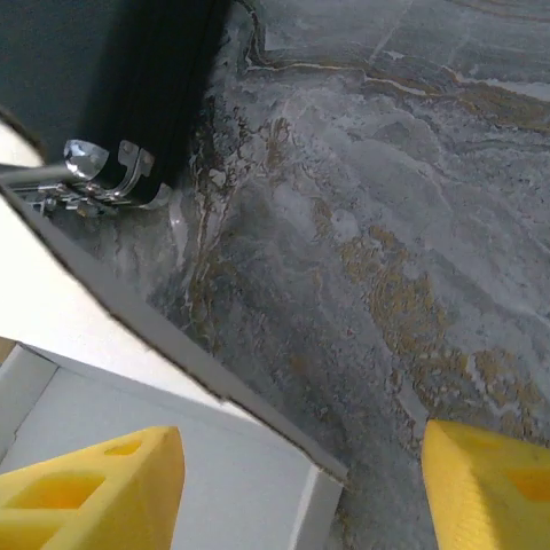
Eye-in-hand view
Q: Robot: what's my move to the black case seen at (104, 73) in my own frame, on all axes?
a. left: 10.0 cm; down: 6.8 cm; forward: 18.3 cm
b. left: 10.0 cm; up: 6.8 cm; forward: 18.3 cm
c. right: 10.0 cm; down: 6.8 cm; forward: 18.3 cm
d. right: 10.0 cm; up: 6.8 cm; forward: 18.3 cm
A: b
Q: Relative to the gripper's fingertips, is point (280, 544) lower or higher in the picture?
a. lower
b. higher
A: a
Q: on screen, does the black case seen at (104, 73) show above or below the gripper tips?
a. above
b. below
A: a
